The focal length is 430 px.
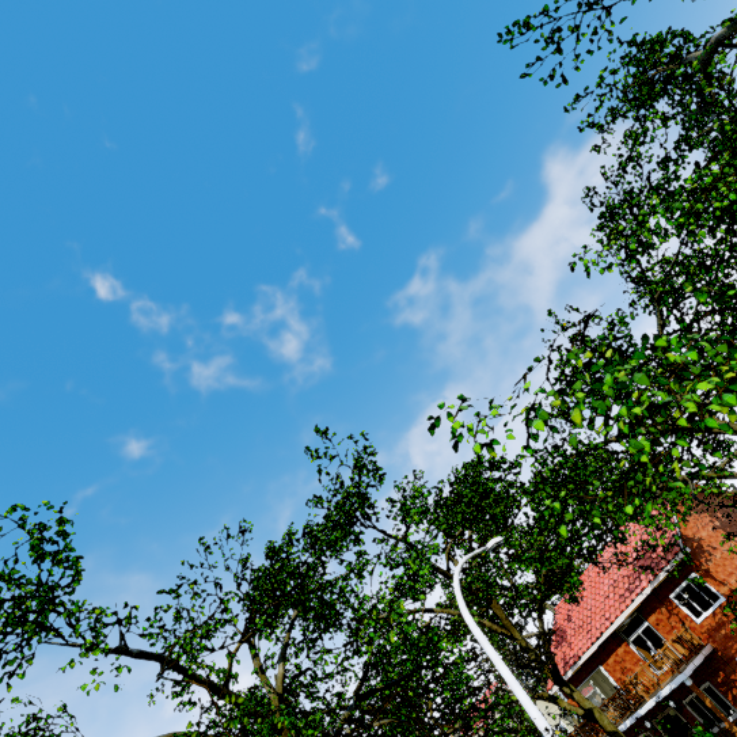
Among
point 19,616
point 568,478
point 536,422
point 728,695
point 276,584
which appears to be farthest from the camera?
point 728,695

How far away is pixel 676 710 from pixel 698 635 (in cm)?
435

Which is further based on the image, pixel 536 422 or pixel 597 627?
pixel 597 627

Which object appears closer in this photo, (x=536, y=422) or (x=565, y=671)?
(x=536, y=422)

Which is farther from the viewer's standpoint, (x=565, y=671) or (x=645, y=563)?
(x=565, y=671)

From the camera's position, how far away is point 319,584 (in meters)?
14.4

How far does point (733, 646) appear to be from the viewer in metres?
20.9

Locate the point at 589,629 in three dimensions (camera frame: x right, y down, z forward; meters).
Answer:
(12.77, 15.10, 26.63)

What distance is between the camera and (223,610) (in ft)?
33.9

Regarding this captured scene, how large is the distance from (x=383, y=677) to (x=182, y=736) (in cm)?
688

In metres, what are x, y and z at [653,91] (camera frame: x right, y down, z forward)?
(8.16, -7.98, 12.46)

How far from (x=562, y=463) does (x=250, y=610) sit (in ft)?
36.8

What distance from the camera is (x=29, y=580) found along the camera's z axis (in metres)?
8.96

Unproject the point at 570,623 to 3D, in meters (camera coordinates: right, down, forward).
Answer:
(13.01, 16.48, 29.62)

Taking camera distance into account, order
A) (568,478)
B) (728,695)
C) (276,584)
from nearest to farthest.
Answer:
(568,478)
(276,584)
(728,695)

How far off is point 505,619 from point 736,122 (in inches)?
735

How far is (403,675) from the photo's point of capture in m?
12.2

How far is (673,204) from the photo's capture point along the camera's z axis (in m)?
7.19

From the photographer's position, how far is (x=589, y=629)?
2663 centimetres

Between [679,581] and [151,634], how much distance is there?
2405 cm

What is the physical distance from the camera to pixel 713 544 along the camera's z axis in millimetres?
23225

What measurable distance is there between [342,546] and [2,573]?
9171mm

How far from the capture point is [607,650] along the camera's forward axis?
25.6m
